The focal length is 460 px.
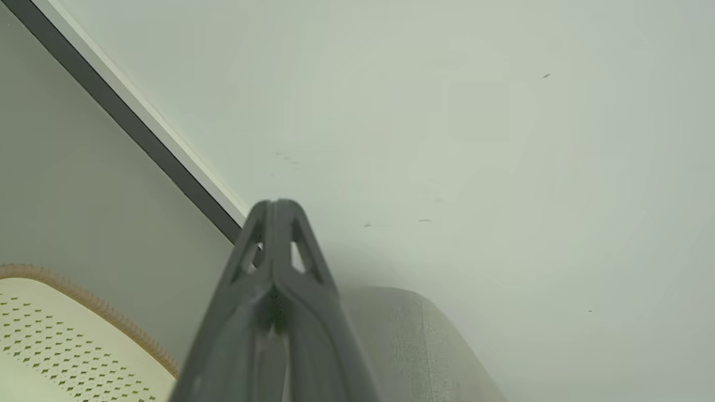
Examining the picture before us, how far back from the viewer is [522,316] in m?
0.988

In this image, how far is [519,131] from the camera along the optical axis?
70.9 cm

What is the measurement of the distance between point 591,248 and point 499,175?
0.243 meters

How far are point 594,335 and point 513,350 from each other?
160mm

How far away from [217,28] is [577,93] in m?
0.495

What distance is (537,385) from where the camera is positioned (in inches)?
45.82

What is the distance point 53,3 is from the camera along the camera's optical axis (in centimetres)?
54.1

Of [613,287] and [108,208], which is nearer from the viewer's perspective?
[108,208]

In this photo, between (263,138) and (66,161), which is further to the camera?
(263,138)

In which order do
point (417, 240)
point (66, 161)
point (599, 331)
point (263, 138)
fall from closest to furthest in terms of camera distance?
1. point (66, 161)
2. point (263, 138)
3. point (417, 240)
4. point (599, 331)

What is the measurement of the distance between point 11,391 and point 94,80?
42.9cm

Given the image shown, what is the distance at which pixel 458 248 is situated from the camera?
862 millimetres

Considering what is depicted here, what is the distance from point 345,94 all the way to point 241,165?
0.205 meters

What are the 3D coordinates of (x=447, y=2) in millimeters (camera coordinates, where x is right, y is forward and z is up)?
(109, 585, 245)

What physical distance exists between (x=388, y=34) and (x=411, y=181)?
0.806 feet

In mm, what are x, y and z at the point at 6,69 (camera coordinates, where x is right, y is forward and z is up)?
(-464, 525, 178)

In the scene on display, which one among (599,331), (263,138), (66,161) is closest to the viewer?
(66,161)

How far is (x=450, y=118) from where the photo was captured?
692 mm

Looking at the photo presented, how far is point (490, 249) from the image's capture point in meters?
0.863

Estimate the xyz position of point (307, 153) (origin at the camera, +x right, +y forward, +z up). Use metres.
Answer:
(-0.078, 0.717, 0.075)

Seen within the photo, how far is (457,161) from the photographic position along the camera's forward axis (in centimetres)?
73.8

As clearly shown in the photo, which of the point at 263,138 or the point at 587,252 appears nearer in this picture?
the point at 263,138

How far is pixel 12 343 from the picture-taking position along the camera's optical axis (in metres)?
0.396
